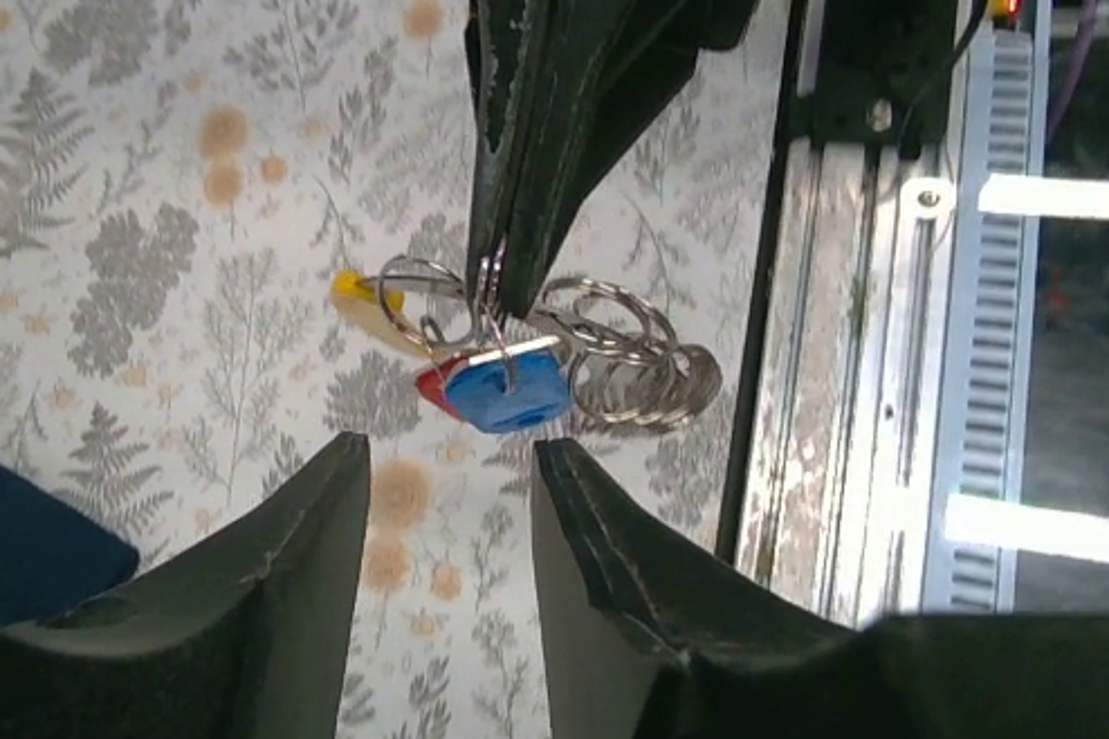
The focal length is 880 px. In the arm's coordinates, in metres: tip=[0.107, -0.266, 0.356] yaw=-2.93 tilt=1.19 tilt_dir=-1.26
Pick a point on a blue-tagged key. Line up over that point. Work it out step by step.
Blue-tagged key: pixel (512, 389)
Spot straight below the gripper: (609, 564)
Offset right in the image: about 0.008 m (measured in the arm's xy plane; from this camera angle, the point appears left of the landing spot)
Offset up in the image: about 0.016 m
Image right, in the arm's axes = (cos(yaw), sin(yaw)) = (cos(-2.93), sin(-2.93)) = (-0.978, -0.210)
Image up, in the arm's axes = (-sin(yaw), cos(yaw)) = (0.210, -0.978)
Move = offset right * image right + offset up * image up = 0.008 * (-0.978, -0.210) + 0.016 * (0.210, -0.978) = (-0.004, -0.017) m
Target = tip + move = (0.107, -0.266) + (-0.004, -0.017) = (0.103, -0.283) m
Length of the move = sqrt((-0.004)^2 + (-0.017)^2) = 0.017 m
Lined up before the move (within 0.02 m)? 0.017 < 0.02, so yes
